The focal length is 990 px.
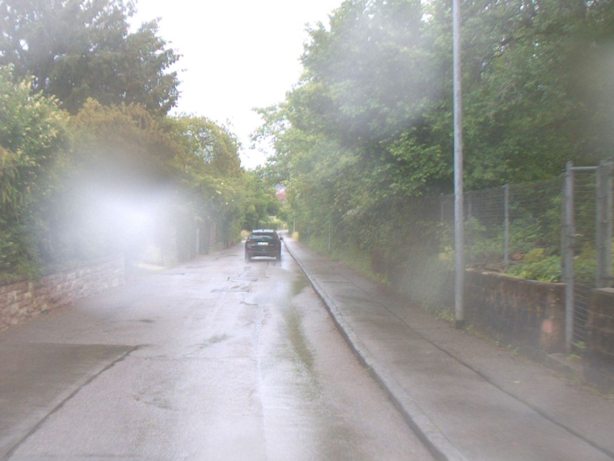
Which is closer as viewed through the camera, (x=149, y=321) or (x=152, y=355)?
(x=152, y=355)

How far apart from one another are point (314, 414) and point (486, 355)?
3.55m

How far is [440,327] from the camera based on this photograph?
577 inches

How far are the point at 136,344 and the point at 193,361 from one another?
1.87 meters

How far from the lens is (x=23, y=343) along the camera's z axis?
1365cm

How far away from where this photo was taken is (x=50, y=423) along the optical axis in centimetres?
790

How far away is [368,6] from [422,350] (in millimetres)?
8151

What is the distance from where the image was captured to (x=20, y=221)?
50.2ft

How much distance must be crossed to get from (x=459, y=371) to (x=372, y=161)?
28.2 ft

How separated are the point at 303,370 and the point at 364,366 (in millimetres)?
750

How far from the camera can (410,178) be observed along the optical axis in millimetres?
17661

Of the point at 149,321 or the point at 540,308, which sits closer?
the point at 540,308

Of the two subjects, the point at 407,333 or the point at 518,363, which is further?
the point at 407,333

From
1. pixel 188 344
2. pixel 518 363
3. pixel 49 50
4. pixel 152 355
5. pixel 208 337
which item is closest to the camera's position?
pixel 518 363

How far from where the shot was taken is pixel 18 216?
14.5 m

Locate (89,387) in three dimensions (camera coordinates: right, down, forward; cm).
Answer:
(-219, 151, 986)

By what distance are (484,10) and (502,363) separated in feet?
37.1

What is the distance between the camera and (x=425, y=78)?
18.7 metres

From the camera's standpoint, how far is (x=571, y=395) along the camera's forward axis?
8449mm

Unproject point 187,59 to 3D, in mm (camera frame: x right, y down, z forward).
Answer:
(-3228, -4385, 26608)

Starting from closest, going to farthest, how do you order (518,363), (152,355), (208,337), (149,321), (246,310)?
(518,363)
(152,355)
(208,337)
(149,321)
(246,310)

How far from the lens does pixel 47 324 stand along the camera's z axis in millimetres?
15816

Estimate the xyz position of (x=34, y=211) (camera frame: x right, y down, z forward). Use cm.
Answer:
(-445, -30, 1596)
